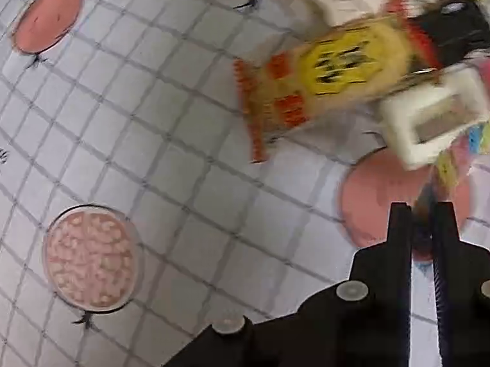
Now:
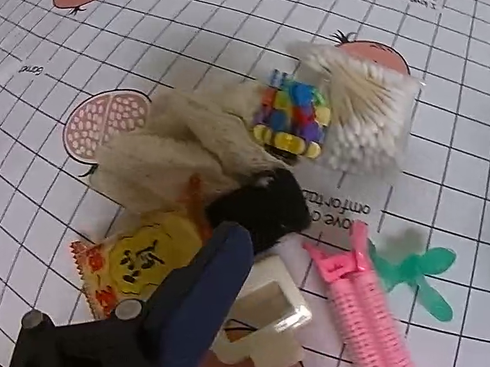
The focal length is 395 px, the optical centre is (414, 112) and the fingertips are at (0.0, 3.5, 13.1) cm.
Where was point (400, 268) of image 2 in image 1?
out of view
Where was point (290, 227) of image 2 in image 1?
[477, 44]
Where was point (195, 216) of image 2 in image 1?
[401, 25]
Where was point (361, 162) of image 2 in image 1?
out of view
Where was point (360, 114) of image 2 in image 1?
out of view
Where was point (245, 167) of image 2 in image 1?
out of view
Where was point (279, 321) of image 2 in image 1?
[461, 126]
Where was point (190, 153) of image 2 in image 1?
out of view
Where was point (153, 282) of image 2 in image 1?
[360, 79]
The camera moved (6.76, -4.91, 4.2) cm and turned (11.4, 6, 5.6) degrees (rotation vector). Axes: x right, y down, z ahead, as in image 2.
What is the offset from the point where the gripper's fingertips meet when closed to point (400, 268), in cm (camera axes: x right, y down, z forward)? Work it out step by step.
Match in image 1: out of view, so can't triangulate
Estimated depth ≈ 18.8 cm
Right of the camera ≈ -0.7 cm
Down from the camera ≈ 7.9 cm
From the fingertips = (right, down, depth) − fingertips = (-0.7, 7.9, 18.8) − (0.0, 3.5, 13.1) = (-0.7, 4.4, 5.7) cm
Between the fingers? no
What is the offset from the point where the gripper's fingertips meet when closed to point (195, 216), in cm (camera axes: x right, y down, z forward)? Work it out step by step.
Match in image 1: (401, 25)
Lens distortion: too large to triangulate
Estimated depth ≈ 15.0 cm
Right of the camera ≈ -9.7 cm
Down from the camera ≈ 4.6 cm
From the fingertips = (right, down, depth) − fingertips = (-9.7, 4.6, 15.0) − (0.0, 3.5, 13.1) = (-9.7, 1.1, 1.9) cm
Between the fingers? no
